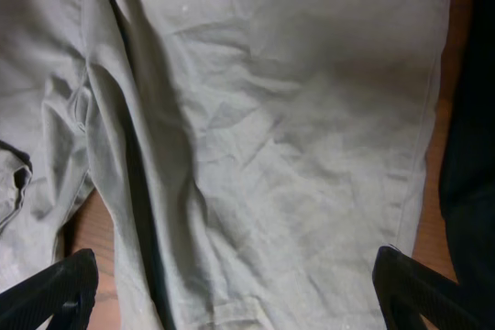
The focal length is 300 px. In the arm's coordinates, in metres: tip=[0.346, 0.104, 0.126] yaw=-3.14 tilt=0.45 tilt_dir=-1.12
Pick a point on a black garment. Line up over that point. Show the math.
Black garment: at (485, 170)
Spot straight below the gripper: (269, 205)
Gap right in the image ≈ 0.142 m
Gap up in the image ≈ 0.030 m
Image right, in the arm's axes = (cos(yaw), sin(yaw)) = (cos(-3.14), sin(-3.14)) = (-1.000, -0.002)
Image up, in the arm's axes = (-sin(yaw), cos(yaw)) = (0.002, -1.000)
Move = gap right × image right + gap up × image up = 0.142 × (-1.000, -0.002) + 0.030 × (0.002, -1.000) = (-0.142, -0.030) m
Target = tip + move = (0.346, 0.104) + (-0.142, -0.030) = (0.204, 0.074) m
Length of the move = √((-0.142)² + (-0.030)²) = 0.145 m
Already lined up (within 0.02 m)? 0.145 ≥ 0.02, so no
